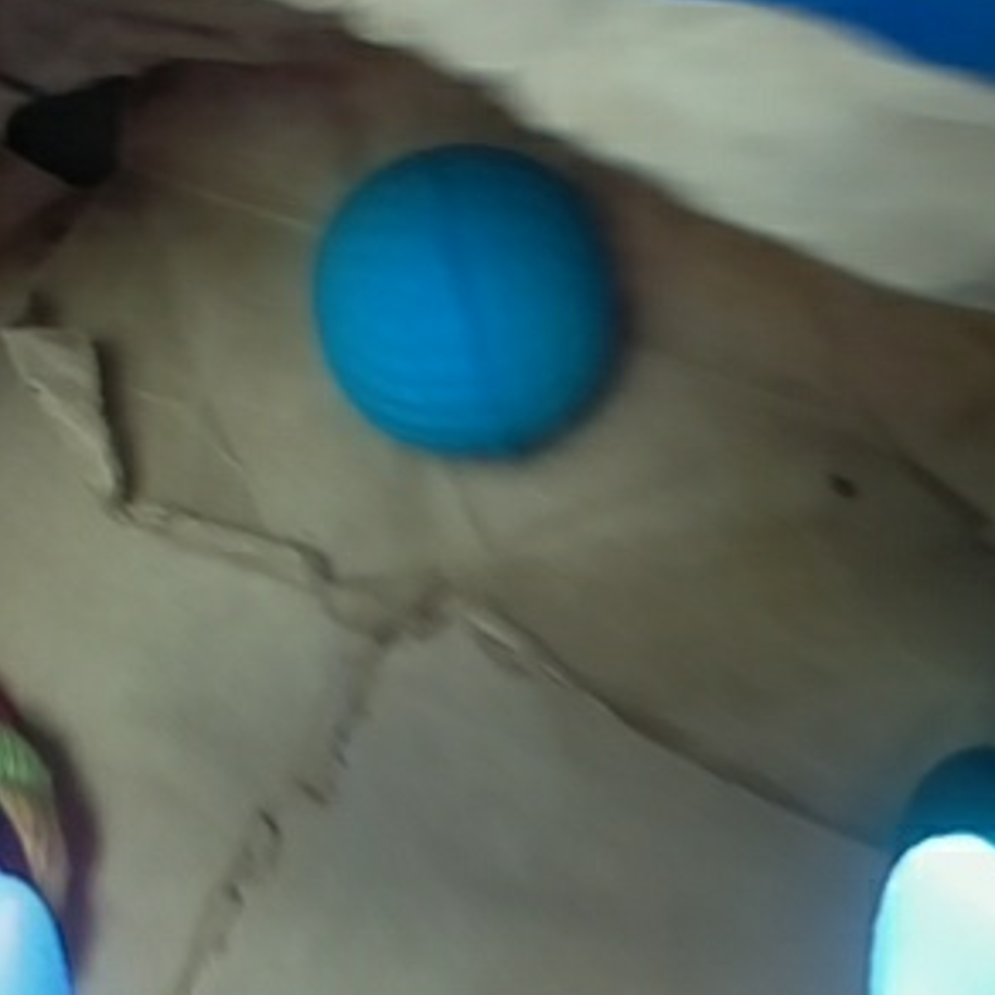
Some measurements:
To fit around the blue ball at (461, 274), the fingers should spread 38 millimeters.
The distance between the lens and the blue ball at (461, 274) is 135 millimeters.
